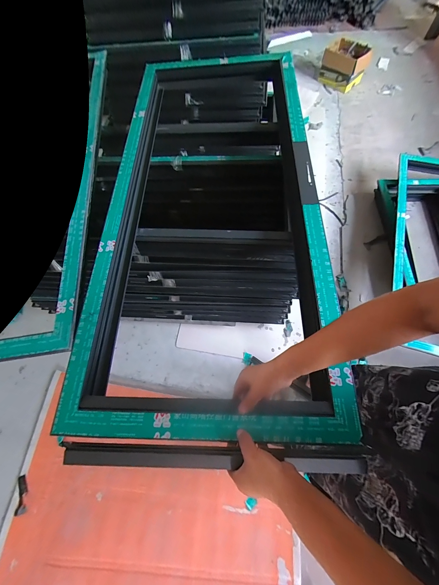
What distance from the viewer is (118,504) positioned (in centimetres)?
107.7

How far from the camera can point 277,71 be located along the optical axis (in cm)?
84.6

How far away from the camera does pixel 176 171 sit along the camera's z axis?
913mm

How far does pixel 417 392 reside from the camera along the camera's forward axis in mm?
398

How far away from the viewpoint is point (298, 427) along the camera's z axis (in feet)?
1.34

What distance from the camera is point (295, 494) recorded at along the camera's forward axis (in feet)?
0.98

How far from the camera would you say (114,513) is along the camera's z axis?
3.497 feet

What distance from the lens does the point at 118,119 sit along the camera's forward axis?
1505mm

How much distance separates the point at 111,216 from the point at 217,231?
0.30 meters

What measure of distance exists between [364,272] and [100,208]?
63.29 inches

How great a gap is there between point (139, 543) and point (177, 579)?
0.21 metres

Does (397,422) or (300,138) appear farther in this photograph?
(300,138)

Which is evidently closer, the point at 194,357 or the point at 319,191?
the point at 194,357

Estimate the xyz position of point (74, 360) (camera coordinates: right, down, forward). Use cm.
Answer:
(-31.1, 14.6, 49.1)

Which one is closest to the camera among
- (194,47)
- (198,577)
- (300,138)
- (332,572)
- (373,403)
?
(332,572)

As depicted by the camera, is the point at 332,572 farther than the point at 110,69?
No

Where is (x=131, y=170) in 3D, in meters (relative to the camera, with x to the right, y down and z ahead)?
(-0.273, -0.377, 0.706)

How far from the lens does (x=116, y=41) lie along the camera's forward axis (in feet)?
3.89

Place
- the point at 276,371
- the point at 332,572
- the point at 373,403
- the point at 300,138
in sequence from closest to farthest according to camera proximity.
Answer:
1. the point at 332,572
2. the point at 276,371
3. the point at 373,403
4. the point at 300,138

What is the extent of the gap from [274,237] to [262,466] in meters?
0.53

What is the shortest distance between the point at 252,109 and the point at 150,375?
67.14 inches

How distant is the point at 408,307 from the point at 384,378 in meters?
0.31

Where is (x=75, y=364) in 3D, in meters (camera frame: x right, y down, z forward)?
(-0.306, 0.153, 0.486)
